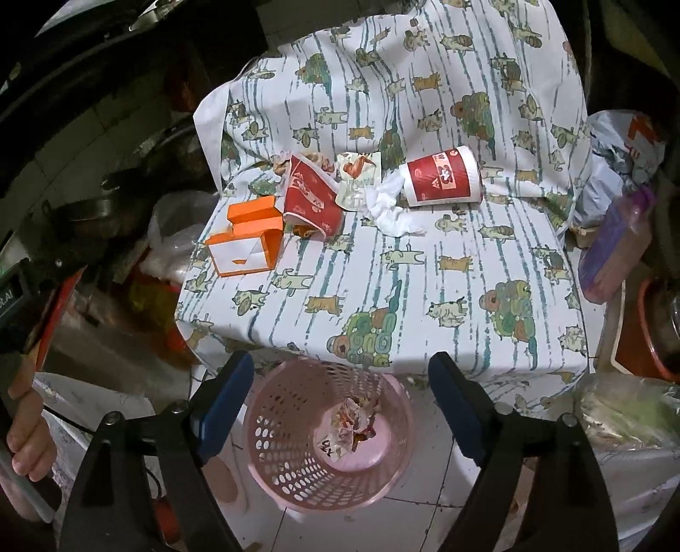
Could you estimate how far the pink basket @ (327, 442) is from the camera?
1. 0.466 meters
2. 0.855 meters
1
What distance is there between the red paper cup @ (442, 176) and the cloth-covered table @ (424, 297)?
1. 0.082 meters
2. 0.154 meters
2
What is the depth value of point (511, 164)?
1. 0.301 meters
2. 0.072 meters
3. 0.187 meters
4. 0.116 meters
1
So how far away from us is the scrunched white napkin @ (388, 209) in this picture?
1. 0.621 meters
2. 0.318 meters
2
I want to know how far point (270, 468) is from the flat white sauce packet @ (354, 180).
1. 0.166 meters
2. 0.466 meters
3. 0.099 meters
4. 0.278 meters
2
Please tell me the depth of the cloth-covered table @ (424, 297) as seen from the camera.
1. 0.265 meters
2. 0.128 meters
1
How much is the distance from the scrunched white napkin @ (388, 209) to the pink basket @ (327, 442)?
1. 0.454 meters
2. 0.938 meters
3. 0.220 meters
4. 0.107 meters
1
